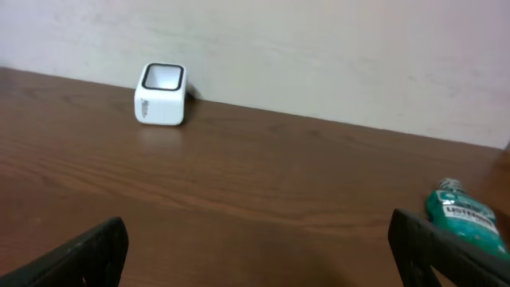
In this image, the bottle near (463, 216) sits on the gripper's right.
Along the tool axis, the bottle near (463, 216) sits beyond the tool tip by 7.0 inches.
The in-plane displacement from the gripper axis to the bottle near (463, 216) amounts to 10.1 inches to the right and 5.6 inches down.
